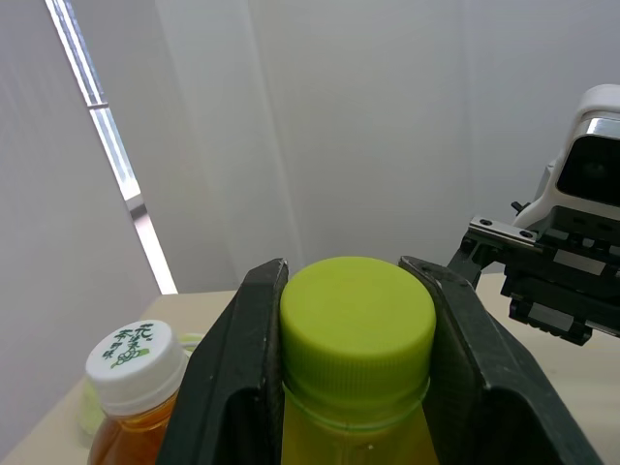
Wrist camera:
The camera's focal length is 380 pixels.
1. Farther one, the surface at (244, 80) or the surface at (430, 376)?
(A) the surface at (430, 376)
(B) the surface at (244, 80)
B
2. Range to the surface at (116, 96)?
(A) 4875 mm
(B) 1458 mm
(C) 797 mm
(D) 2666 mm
C
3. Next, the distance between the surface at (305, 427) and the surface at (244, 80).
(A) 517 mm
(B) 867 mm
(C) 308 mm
B
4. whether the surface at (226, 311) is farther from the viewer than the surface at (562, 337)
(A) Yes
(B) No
B
